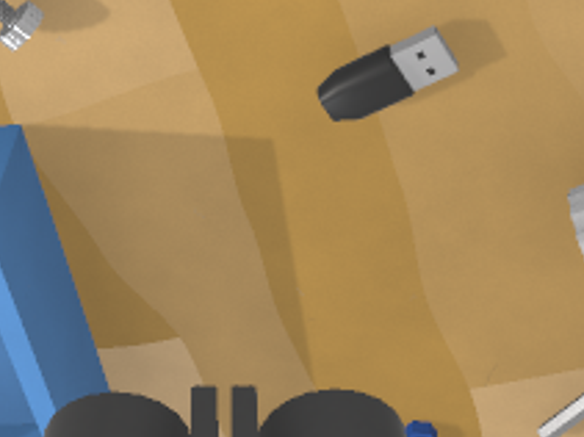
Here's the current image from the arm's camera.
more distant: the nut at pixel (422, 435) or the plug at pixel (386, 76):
The nut.
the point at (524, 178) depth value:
12.0 inches.
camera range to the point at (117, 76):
11.3 inches.
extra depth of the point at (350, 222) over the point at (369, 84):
1.7 inches.
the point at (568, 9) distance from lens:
10.6 inches.
